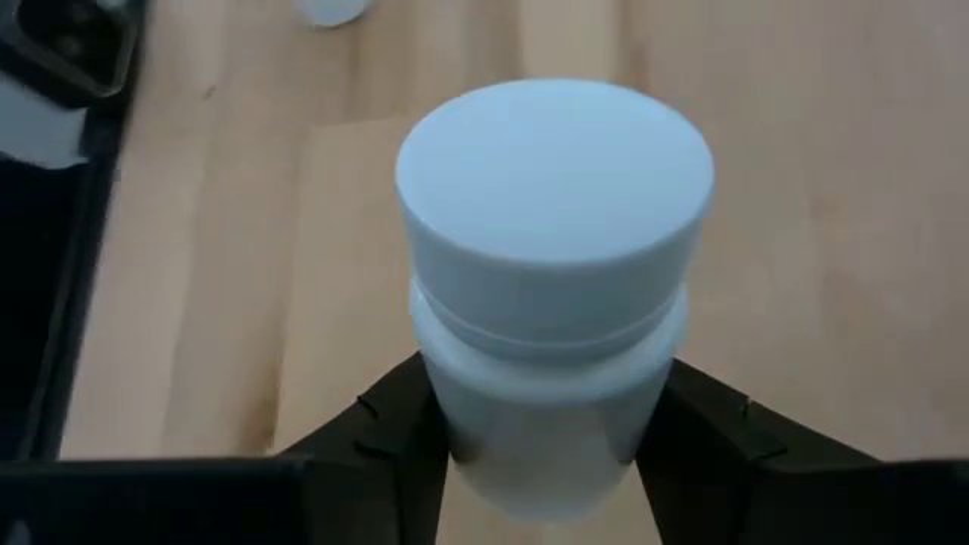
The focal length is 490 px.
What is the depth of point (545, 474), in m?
0.078
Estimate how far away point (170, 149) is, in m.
0.218
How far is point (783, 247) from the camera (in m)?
0.163
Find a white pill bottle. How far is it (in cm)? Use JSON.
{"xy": [556, 168], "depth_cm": 5.8}
